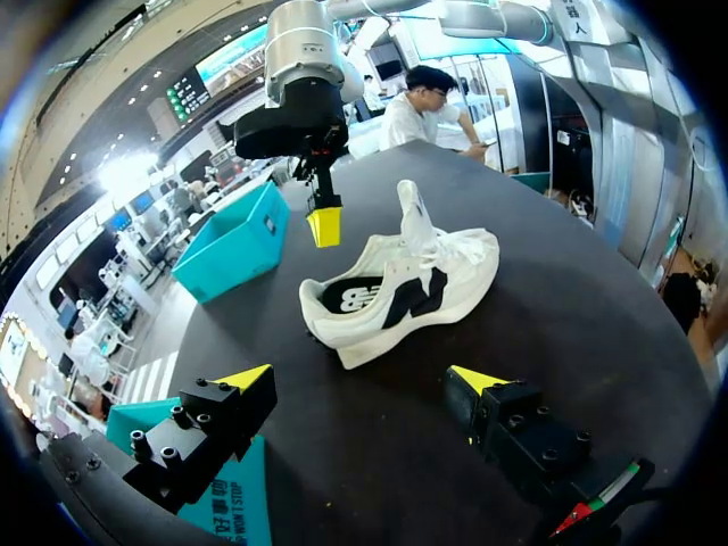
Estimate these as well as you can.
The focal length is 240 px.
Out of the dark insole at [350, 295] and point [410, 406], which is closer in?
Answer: Point [410, 406] is closer to the camera.
